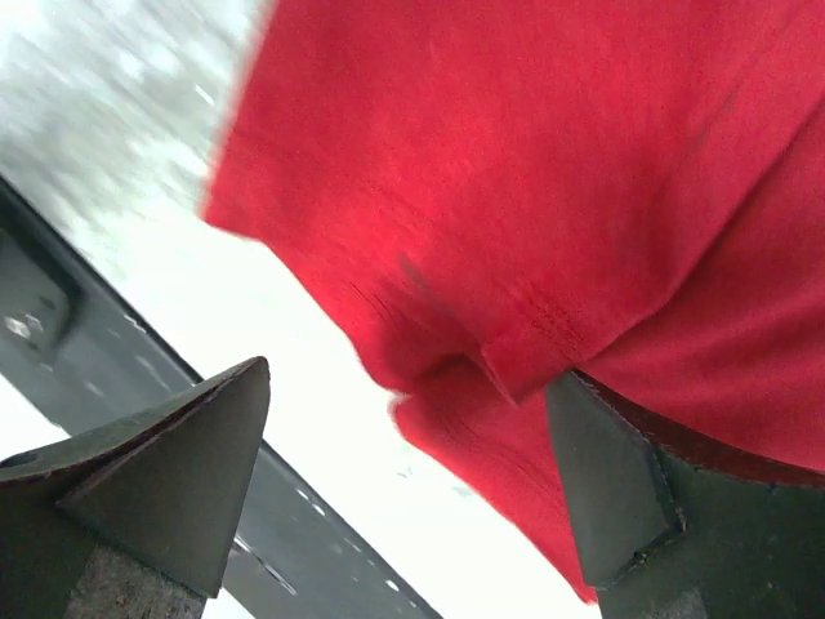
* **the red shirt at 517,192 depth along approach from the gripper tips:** 4.0 centimetres
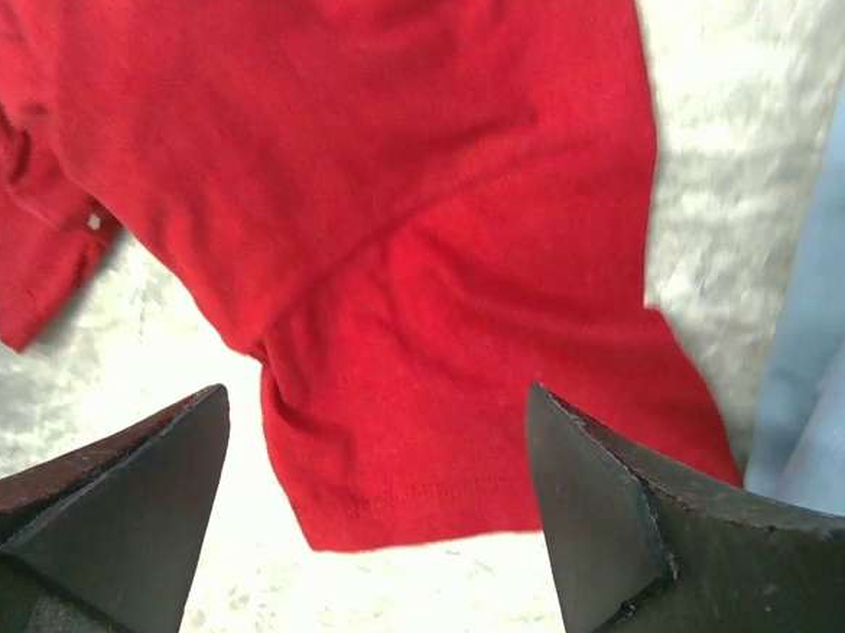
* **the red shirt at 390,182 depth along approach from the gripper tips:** 12.0 centimetres
